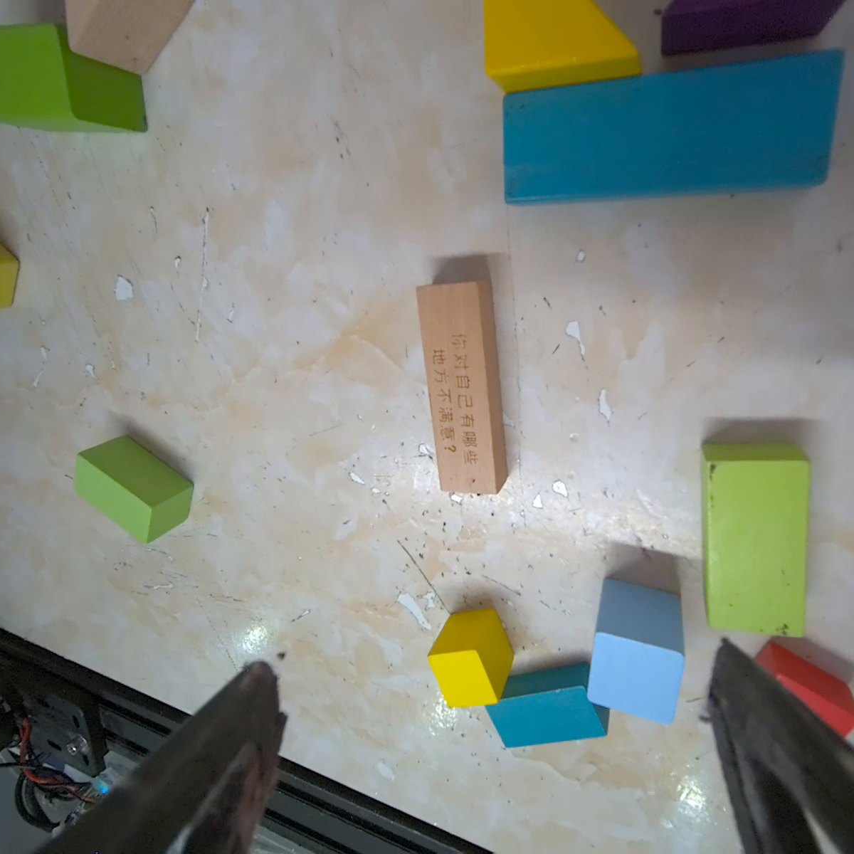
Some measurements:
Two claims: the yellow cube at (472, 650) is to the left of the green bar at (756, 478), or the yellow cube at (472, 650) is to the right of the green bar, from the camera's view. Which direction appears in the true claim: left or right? Left.
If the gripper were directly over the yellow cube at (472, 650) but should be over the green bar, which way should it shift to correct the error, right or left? Right.
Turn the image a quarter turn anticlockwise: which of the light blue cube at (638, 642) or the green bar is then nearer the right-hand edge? The light blue cube.
